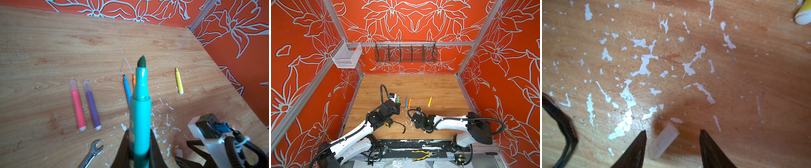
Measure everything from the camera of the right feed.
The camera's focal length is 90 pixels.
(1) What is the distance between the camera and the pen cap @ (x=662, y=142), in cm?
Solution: 10.3 centimetres.
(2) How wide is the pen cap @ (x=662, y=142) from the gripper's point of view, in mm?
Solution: 16 millimetres.
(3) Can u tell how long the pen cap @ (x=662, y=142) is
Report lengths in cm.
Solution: 4.4 centimetres.
